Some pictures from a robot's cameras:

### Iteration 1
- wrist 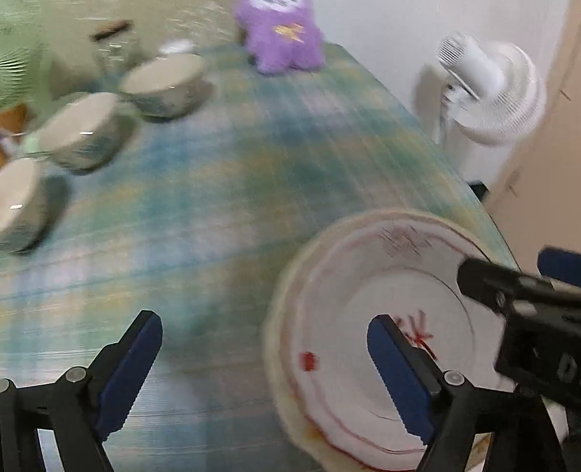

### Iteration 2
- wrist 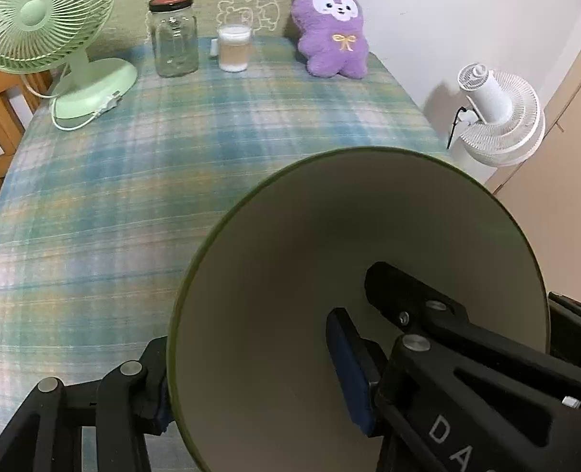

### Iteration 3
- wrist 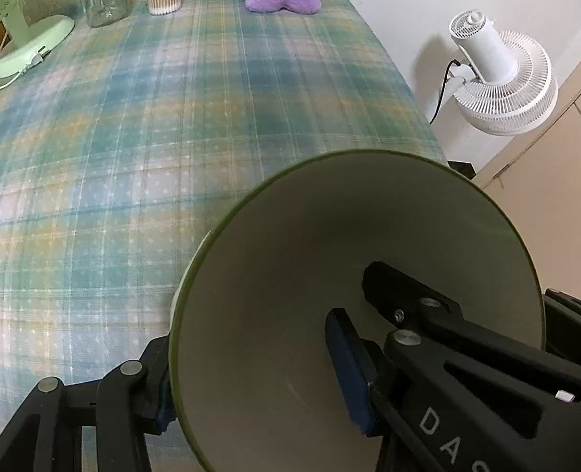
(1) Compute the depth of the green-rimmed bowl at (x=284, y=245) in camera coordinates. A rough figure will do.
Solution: 10 cm
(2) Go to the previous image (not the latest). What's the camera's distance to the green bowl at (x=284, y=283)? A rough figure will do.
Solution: 11 cm
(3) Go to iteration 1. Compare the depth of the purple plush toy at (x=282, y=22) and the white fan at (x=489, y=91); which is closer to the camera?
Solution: the purple plush toy
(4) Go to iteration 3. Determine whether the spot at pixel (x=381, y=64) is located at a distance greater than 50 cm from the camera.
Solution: no
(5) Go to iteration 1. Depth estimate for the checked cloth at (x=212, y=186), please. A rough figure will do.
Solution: 30 cm
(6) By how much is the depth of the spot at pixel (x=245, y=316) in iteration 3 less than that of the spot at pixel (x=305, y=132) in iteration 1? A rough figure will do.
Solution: 25 cm
